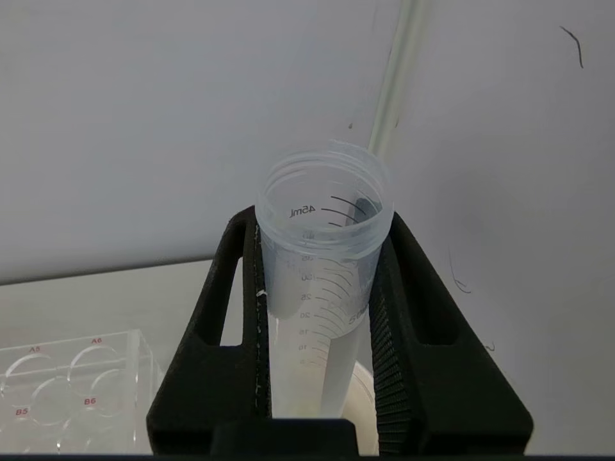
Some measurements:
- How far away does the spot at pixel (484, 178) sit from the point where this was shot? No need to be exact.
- 22 centimeters
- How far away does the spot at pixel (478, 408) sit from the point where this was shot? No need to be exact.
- 9 centimeters
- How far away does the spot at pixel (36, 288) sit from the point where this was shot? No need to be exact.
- 34 centimeters
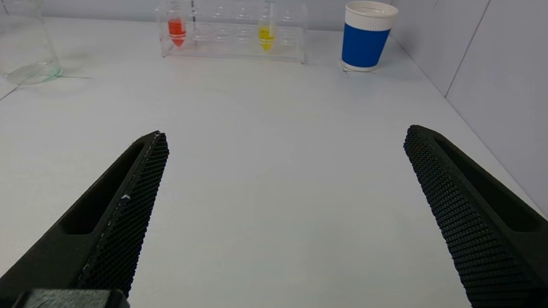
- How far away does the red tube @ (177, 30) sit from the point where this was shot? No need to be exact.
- 50 centimeters
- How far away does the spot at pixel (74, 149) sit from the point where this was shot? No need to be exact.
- 32 centimeters
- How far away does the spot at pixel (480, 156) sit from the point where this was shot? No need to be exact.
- 36 centimeters
